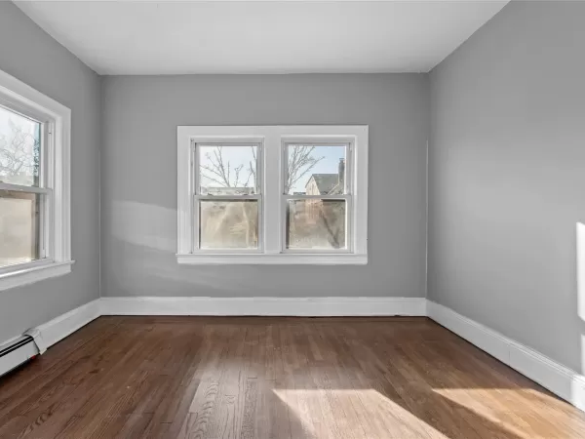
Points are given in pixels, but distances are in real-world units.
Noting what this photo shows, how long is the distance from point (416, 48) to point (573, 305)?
2498 millimetres

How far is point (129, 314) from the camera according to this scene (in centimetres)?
411

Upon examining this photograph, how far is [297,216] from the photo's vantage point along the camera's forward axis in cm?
430

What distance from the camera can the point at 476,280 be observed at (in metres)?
3.42

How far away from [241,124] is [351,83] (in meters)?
1.28

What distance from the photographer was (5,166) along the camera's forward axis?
275cm

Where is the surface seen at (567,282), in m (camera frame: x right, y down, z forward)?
(1.68, 0.39, 2.46)

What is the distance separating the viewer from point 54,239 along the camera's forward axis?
131 inches

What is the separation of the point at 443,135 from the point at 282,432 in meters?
3.20

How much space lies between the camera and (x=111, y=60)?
3.71 meters

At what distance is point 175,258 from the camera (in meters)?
4.16

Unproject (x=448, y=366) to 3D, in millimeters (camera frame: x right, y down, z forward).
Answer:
(1137, 1080, 2898)

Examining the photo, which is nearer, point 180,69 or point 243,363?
point 243,363

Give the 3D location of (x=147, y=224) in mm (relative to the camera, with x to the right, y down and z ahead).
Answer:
(-1606, 60, 4146)

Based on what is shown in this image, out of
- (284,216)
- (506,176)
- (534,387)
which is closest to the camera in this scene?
(534,387)

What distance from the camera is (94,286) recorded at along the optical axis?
13.0 feet

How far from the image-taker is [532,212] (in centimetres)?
277

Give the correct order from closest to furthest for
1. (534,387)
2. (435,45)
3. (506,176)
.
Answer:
(534,387)
(506,176)
(435,45)

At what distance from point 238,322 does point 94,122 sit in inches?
103

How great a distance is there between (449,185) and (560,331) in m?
1.69

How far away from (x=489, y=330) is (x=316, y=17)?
2.85m

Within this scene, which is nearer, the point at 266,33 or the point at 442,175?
the point at 266,33
